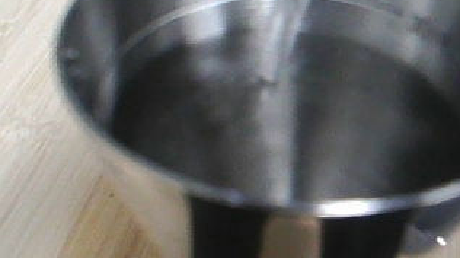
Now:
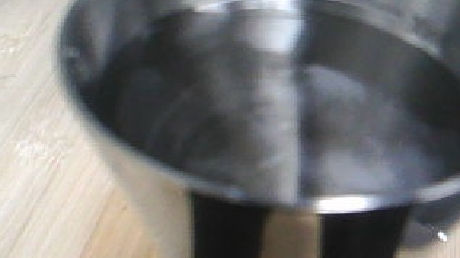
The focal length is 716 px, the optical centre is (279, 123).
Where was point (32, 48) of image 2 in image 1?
[21, 34]
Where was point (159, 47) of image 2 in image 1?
moved
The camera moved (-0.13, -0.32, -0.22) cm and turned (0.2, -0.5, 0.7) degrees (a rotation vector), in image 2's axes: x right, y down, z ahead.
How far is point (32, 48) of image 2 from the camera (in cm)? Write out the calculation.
In image 1: (21, 34)
Lens distortion: small
Without the rotation = (21, 34) rotated by (-0.2, 0.5, -0.7) degrees = (27, 40)
Disparity in y = 40 - 48 = -8 px, too small to triangulate
Depth: about 28.7 cm
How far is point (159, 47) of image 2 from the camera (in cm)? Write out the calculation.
In image 1: it moved, so can't triangulate
Depth: about 11.0 cm
